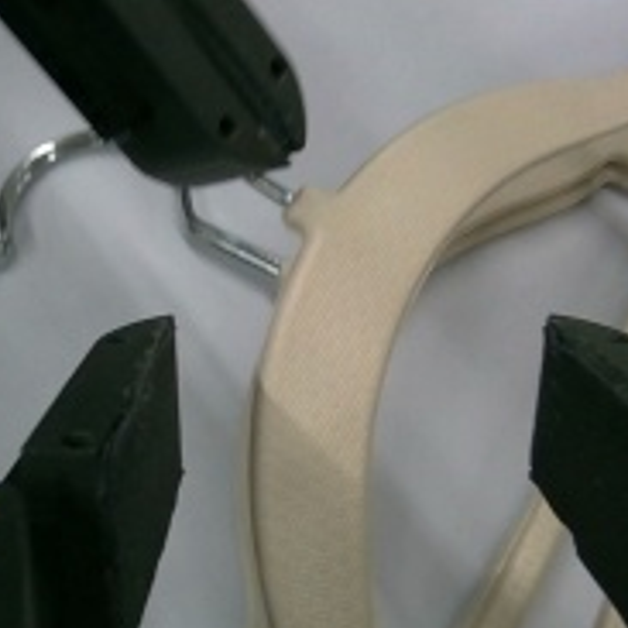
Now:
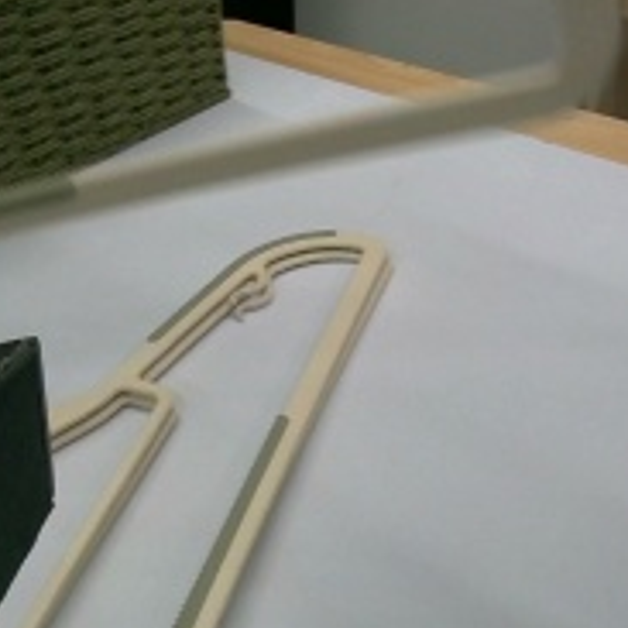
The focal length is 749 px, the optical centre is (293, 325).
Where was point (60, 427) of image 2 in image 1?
[515, 199]
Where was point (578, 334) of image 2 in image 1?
out of view
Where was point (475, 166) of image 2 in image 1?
out of view
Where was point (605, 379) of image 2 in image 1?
out of view
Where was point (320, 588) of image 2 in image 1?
out of view
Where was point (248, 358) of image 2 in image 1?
out of view
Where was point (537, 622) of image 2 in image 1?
out of view
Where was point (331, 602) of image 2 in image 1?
out of view
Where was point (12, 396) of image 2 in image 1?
on the gripper
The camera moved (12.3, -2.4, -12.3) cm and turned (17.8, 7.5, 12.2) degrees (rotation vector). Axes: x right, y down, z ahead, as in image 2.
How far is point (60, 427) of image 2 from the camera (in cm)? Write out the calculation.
Same point in image 1: (515, 199)
Lens distortion: small
Without the rotation = (515, 199) rotated by (-17.8, -7.5, -12.2) degrees = (404, 400)
Shift in x = 404 − 60 = 344 px
Pixels from centre = 404 − 293 = 111 px
Depth = (focal length × move right − pixels from centre × move ahead) ÷ shift = (749 × 12.3 − 111 × (-12.3)) ÷ 344 = (9212.7 − (-1365.3)) ÷ 344 = 10578 ÷ 344 = 30.8 cm
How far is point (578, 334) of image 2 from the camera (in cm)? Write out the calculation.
Same point in image 1: out of view, so can't triangulate
Depth ≈ 33.7 cm
